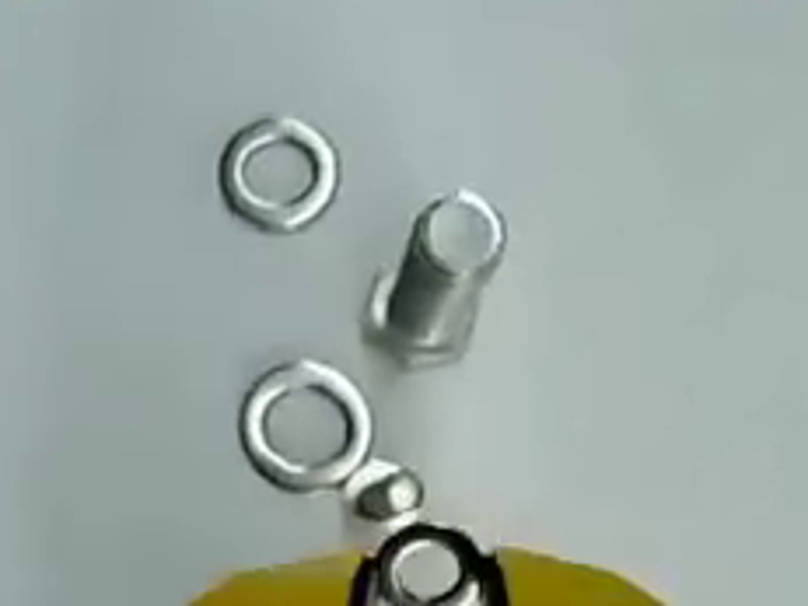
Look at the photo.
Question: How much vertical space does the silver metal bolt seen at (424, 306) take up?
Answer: It stands 6.8 cm high.

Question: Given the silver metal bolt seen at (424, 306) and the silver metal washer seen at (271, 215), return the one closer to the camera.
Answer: The silver metal bolt is closer.

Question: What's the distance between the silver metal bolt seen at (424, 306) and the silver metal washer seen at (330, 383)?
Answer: Roughly 4.6 cm in a straight line.

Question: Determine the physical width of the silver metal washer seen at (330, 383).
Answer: About 3.5 cm.

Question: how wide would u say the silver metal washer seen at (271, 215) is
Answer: Approximately 3.5 cm.

